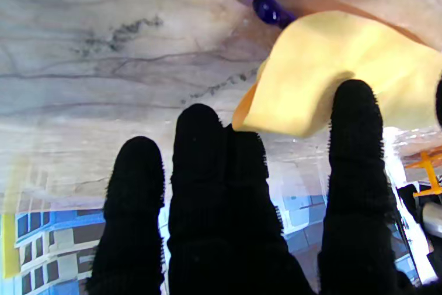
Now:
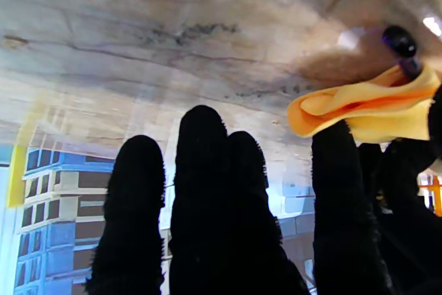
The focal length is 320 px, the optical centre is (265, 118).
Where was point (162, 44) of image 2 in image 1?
[99, 53]
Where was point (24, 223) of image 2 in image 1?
[24, 291]
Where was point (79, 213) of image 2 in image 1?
[79, 270]
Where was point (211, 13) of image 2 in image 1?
[129, 9]
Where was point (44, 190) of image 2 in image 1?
[39, 254]
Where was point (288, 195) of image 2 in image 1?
[291, 208]
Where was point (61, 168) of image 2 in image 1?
[53, 228]
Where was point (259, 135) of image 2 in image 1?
hidden
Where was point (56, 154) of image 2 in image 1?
[46, 214]
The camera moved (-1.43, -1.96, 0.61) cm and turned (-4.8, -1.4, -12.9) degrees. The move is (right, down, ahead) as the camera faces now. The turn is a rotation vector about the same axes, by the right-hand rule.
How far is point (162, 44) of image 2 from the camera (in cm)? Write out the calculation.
In image 1: (99, 53)
Lens distortion: small
Without the rotation = (99, 53) rotated by (4.8, 1.4, 12.9) degrees = (127, -10)
Parallax in y = -10 − 44 = -54 px
Pixels from centre = -10 − 118 = -128 px
Depth = (focal length × move down − pixels from centre × move ahead) ÷ parallax = (320 × (-1.96) − (-128) × 0.61) ÷ (-54) = (-627.2 − (-78.08)) ÷ (-54) = -549.12 ÷ (-54) = 10.2 cm
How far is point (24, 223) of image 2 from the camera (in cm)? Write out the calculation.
In image 1: (24, 291)
Lens distortion: small
Without the rotation = (24, 291) rotated by (4.8, 1.4, 12.9) degrees = (16, 202)
Parallax in y = 202 − 223 = -21 px
Pixels from centre = 202 − 118 = 84 px
Depth = (focal length × move down − pixels from centre × move ahead) ÷ parallax = (320 × (-1.96) − 84 × 0.61) ÷ (-21) = (-627.2 − 51.24) ÷ (-21) = -678.44 ÷ (-21) = 32.3 cm
